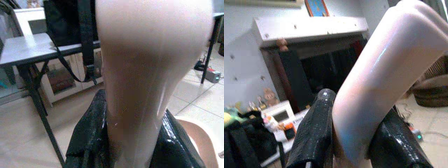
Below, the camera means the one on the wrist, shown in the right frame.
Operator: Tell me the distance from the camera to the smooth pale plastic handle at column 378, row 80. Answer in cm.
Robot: Seen from the camera, the smooth pale plastic handle at column 378, row 80 lies at a depth of 5.6 cm.
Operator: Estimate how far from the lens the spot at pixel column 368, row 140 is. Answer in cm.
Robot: The photo places the spot at pixel column 368, row 140 at a depth of 6.3 cm.
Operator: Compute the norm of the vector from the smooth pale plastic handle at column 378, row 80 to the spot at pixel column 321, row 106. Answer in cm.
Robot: The straight-line distance between the smooth pale plastic handle at column 378, row 80 and the spot at pixel column 321, row 106 is 2.8 cm.
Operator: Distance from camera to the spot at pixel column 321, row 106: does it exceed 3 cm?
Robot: yes
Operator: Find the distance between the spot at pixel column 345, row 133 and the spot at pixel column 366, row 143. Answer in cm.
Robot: Straight-line distance, the spot at pixel column 345, row 133 to the spot at pixel column 366, row 143: 1.1 cm.
